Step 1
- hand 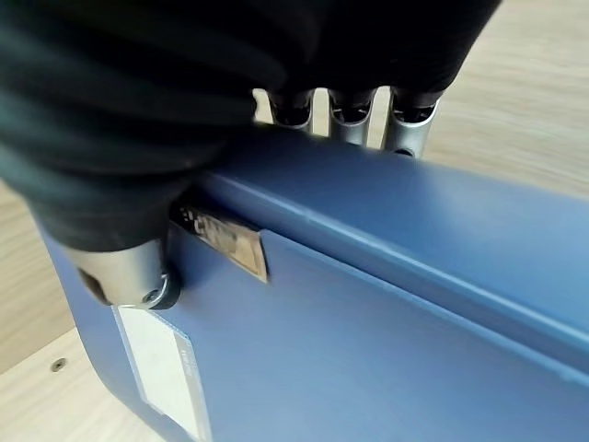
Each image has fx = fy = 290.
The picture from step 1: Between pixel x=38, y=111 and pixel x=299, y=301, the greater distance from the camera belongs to pixel x=299, y=301.
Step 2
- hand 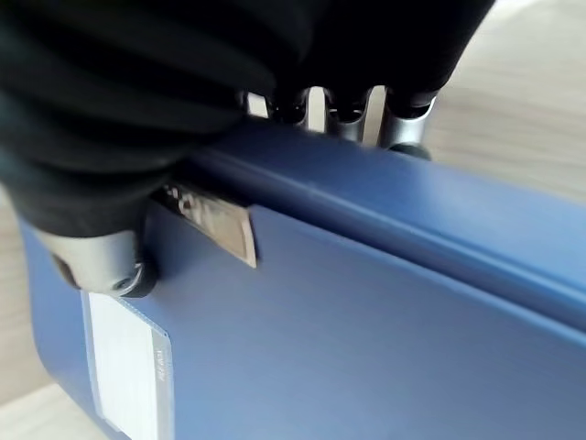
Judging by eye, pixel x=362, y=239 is sixty-four millimetres from the camera.
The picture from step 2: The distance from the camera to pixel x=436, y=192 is sixty-four millimetres.
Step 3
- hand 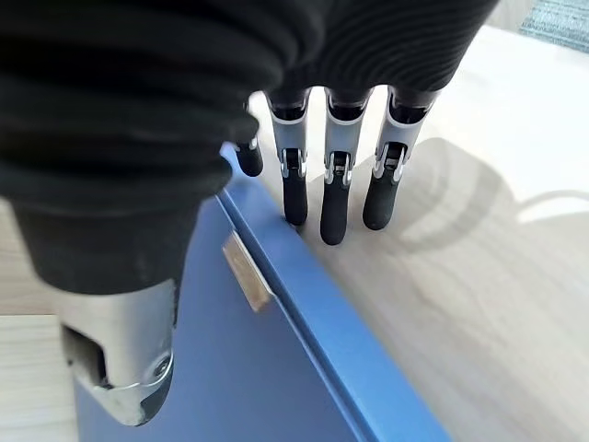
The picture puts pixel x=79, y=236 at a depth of fifty-two millimetres.
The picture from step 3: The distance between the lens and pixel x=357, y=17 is sixty-one millimetres.
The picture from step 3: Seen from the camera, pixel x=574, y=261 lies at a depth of ninety-nine millimetres.
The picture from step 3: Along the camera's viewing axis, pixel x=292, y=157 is one hundred thirty-eight millimetres out.
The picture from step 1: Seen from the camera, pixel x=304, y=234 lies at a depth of sixty-eight millimetres.
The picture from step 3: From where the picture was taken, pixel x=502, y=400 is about ninety-four millimetres away.
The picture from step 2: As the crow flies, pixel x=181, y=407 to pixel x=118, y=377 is forty-one millimetres.
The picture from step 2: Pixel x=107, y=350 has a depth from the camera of one hundred twenty-nine millimetres.
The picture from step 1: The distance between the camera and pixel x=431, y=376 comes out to sixty-four millimetres.
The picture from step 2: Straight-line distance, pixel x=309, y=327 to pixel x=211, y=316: thirty-five millimetres.
